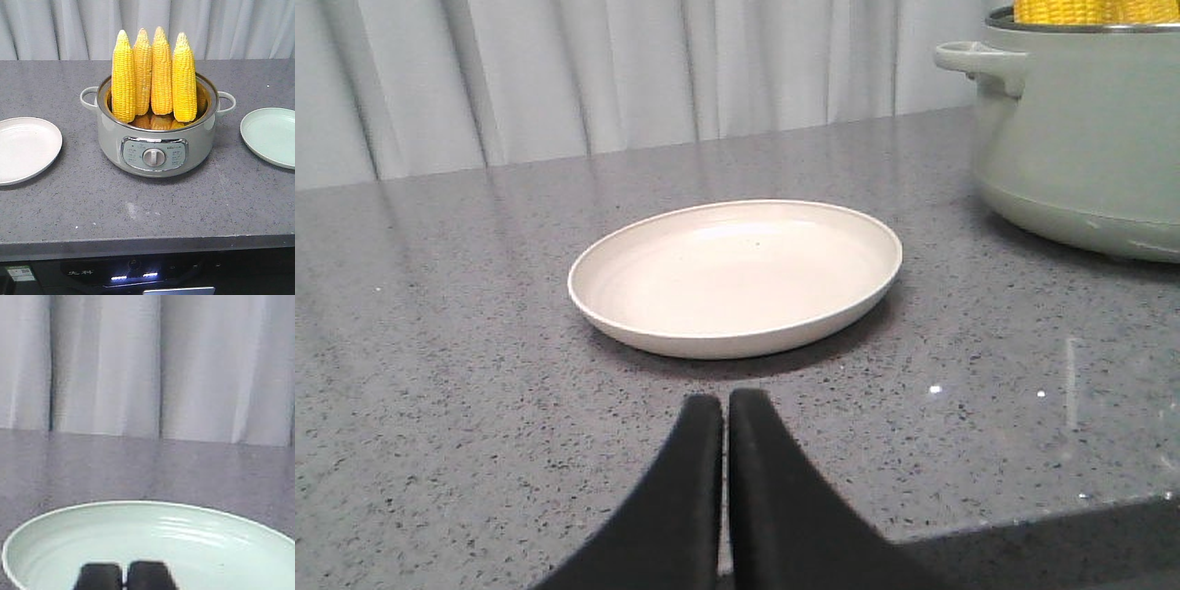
Operator: Work out how far the surface at 247,348 is from the camera's viewpoint.
A: 34 in
B: 8 in
C: 17 in
D: 4 in
Robot: A
Operator: Quick sanity check: the green plate @ 233,578 more than 46 in out from the camera?
A: No
B: Yes
Robot: A
Operator: For this photo, is the surface at 280,421 or the surface at 164,548 closer to the camera?
A: the surface at 280,421
B: the surface at 164,548
Robot: B
